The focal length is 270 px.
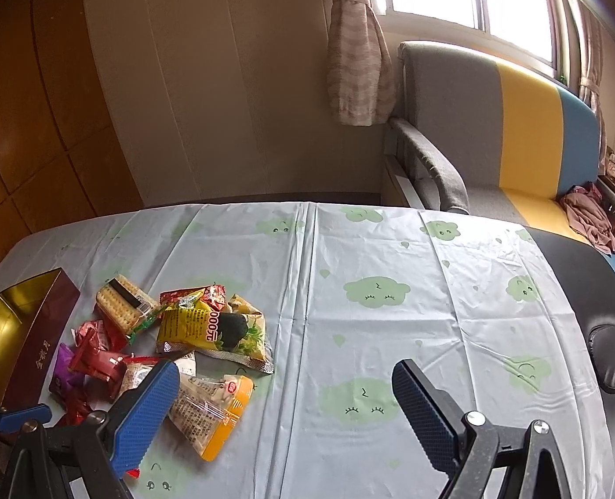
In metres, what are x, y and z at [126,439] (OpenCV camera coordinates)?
(-0.052, 0.054, 0.050)

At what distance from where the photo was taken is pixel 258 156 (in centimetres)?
127.1

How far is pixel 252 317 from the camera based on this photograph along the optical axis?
8.93 inches

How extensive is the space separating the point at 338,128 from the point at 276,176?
40.2cm

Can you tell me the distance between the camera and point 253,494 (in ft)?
0.427

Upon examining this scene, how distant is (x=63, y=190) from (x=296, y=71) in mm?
1168

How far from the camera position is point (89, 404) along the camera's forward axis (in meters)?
0.156

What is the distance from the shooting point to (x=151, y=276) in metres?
0.318

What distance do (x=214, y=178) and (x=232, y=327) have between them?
1.308 metres

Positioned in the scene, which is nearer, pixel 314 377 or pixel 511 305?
pixel 314 377

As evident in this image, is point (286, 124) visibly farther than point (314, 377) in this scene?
Yes

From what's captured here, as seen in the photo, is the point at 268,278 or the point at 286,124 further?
the point at 286,124

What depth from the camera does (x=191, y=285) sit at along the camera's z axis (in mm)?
298

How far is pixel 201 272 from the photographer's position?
315 millimetres

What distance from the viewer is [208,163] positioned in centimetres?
130.9

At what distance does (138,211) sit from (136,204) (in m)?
1.192

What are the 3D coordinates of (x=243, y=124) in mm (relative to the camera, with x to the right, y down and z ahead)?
(-288, -602, 1165)
